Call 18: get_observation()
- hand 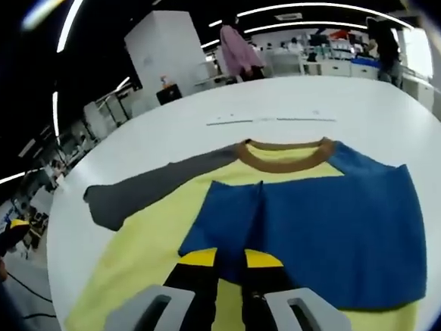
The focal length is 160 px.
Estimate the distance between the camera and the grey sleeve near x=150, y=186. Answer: 0.246 m
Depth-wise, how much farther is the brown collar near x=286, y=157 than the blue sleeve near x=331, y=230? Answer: 0.089 m
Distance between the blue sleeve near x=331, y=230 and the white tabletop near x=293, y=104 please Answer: 0.317 m
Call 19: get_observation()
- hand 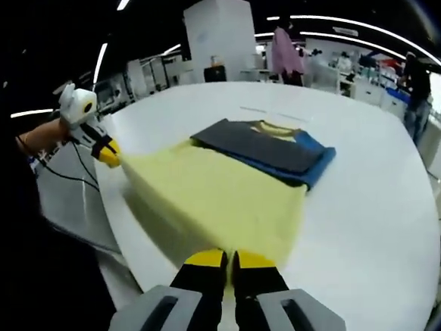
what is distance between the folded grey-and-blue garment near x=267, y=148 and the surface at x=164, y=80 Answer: 5.387 m
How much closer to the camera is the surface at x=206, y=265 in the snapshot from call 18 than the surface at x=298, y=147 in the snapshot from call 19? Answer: 0.246 m
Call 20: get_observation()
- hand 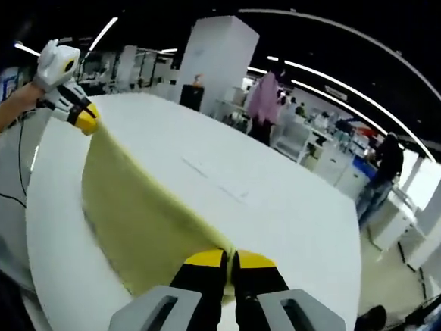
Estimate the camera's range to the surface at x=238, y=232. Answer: 0.348 m
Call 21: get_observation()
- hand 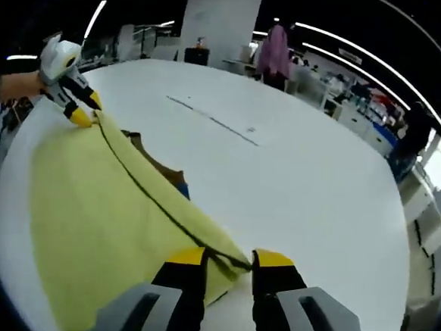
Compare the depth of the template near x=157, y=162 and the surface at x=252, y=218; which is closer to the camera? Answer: The surface at x=252, y=218
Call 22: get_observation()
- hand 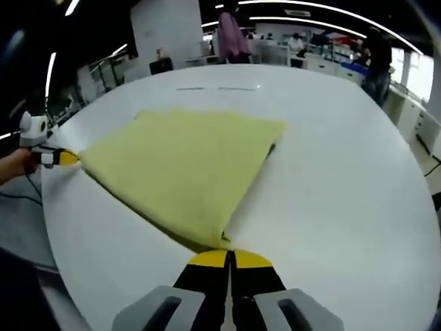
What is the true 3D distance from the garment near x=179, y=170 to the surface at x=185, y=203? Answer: 0.049 m
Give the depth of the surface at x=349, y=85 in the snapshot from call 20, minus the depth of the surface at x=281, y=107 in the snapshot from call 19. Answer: 2.626 m
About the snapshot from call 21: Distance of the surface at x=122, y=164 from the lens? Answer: 0.180 m
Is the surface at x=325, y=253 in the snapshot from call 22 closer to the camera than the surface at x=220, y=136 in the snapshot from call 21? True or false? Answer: True
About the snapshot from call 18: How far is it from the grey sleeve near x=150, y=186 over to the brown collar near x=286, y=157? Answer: 0.210 m
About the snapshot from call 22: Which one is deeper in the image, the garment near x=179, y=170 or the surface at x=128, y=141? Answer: The surface at x=128, y=141
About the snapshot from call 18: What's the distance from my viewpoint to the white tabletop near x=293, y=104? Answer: 0.331 m
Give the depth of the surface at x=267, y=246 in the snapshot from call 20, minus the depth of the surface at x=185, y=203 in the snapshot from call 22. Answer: 0.170 m
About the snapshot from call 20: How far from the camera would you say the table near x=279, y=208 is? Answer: 0.456 m
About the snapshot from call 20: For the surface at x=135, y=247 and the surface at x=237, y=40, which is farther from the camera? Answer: The surface at x=237, y=40
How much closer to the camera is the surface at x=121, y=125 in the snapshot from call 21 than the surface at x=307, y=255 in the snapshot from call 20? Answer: 0.052 m
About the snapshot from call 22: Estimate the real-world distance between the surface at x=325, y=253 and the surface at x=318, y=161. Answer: 0.114 m
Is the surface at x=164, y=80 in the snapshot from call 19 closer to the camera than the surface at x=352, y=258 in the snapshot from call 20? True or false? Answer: False
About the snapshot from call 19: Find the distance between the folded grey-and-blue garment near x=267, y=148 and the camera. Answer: 0.337 m
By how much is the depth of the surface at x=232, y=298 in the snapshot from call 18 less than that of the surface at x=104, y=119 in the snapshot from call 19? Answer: 0.957 m
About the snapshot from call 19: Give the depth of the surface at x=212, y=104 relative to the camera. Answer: 0.723 m
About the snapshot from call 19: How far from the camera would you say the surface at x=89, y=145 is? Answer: 0.238 m
